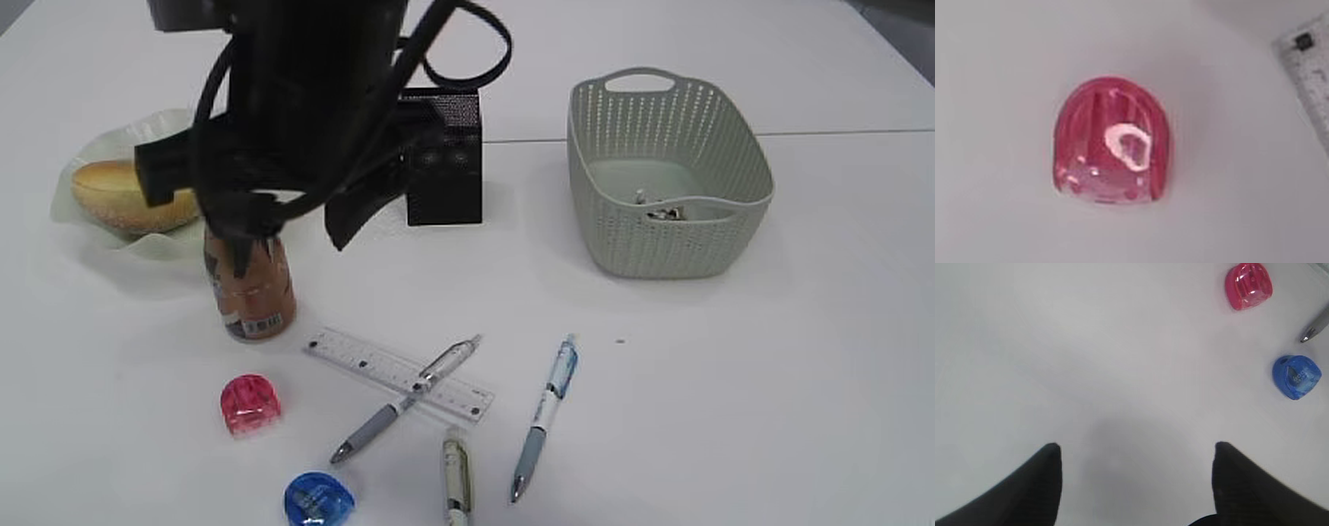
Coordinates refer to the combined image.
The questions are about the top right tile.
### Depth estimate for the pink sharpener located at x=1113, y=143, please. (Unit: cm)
Roughly 27.8 cm from the viewpoint.

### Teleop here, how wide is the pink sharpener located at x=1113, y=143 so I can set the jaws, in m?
Best guess: 0.038 m.

